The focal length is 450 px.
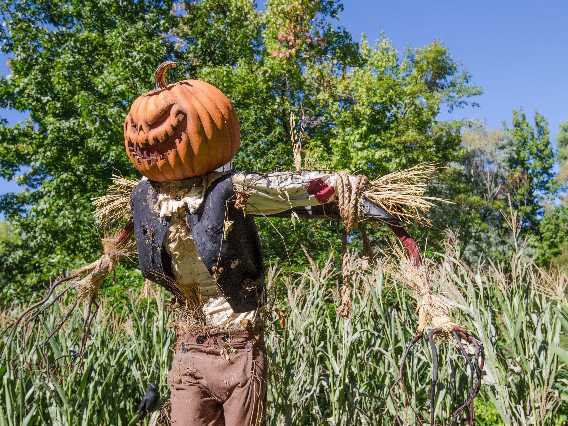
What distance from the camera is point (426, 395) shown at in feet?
9.00

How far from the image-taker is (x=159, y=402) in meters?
2.47

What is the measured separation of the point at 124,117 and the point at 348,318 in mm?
5533

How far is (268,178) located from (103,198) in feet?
3.24

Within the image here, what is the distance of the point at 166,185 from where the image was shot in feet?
6.17

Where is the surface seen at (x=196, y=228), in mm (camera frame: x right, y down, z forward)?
(-340, 61, 1741)

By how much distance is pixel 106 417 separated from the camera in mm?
2417

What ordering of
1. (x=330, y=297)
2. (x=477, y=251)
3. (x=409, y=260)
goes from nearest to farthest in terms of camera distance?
1. (x=409, y=260)
2. (x=330, y=297)
3. (x=477, y=251)

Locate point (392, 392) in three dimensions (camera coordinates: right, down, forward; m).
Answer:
(0.51, 0.85, 2.12)

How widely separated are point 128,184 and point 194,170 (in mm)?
560

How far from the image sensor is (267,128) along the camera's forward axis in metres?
7.72

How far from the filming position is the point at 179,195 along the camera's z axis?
5.95 feet

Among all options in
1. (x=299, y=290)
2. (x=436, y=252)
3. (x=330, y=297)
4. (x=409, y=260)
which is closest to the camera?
(x=409, y=260)

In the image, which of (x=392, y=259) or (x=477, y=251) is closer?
(x=392, y=259)

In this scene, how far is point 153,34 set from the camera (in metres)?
7.82

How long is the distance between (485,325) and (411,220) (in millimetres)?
1015

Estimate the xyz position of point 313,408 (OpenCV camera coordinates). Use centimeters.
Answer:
(18, 122, 279)

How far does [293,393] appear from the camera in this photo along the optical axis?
2562 millimetres

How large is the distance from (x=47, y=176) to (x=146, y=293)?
374 inches

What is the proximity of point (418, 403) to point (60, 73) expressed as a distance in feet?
23.6

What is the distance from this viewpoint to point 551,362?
241cm

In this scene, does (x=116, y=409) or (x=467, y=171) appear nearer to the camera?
(x=116, y=409)
